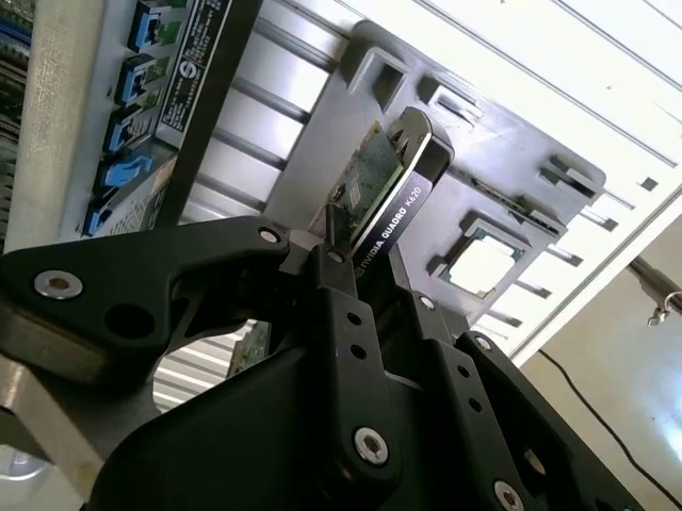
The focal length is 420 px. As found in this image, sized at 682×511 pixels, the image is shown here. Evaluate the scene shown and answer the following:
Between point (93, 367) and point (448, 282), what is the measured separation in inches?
12.34

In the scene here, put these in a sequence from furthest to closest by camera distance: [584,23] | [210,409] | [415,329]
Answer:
1. [584,23]
2. [415,329]
3. [210,409]

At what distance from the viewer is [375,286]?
136 millimetres

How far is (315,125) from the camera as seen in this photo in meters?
0.297

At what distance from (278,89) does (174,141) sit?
8.0cm

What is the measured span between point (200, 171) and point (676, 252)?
1528 millimetres

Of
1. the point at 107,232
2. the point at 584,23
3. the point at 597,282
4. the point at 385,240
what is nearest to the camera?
the point at 385,240

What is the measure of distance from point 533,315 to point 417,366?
0.336 metres

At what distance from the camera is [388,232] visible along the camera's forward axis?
0.439 ft

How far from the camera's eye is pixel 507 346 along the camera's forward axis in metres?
0.411

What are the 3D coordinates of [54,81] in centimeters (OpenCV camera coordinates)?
(-8.6, -5.2, 12.6)

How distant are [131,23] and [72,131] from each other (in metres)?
0.040

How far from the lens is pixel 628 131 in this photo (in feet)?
0.992

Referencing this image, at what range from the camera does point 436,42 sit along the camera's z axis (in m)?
0.273

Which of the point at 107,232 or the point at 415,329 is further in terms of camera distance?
the point at 107,232

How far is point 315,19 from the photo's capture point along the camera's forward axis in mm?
267

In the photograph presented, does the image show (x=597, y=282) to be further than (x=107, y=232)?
Yes

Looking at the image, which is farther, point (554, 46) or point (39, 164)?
point (554, 46)

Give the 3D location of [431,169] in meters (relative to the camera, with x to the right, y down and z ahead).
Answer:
(0.027, -0.025, 0.126)

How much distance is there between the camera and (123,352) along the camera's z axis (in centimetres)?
6.2

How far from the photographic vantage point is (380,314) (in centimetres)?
12.7

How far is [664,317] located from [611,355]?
1.259m

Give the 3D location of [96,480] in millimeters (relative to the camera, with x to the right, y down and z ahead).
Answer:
(-30, 28, 52)
